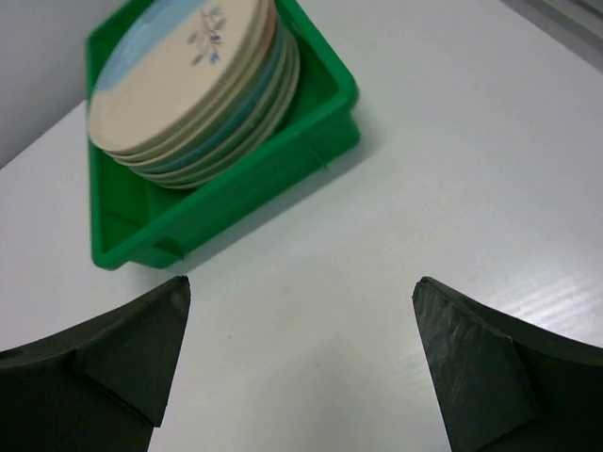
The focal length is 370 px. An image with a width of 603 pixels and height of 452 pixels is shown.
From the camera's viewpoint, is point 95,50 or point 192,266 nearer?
point 192,266

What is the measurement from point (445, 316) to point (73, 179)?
1.605ft

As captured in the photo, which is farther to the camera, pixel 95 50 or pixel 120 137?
pixel 95 50

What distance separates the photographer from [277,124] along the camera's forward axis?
1.061ft

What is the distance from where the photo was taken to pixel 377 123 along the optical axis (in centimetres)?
28.9

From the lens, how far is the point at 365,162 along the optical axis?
28.1 cm

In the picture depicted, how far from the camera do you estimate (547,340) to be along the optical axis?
8.2 cm

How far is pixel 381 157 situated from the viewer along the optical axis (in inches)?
10.88

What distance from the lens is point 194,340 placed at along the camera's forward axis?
11.33 inches

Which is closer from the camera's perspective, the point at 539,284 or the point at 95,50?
the point at 539,284

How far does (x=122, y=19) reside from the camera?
479 mm

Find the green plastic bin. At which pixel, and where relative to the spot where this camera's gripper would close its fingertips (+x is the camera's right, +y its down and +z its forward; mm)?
(236, 203), offset (-54, -42, 141)

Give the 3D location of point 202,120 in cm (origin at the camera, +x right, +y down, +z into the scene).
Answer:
(-8.2, -8.5, 28.4)

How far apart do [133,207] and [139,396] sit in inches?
10.89

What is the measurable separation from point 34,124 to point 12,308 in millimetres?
361

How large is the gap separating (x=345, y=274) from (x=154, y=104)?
21.1 cm

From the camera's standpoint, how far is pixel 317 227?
27.8 cm

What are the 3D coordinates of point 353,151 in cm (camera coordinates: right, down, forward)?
(3.5, -6.2, 28.9)
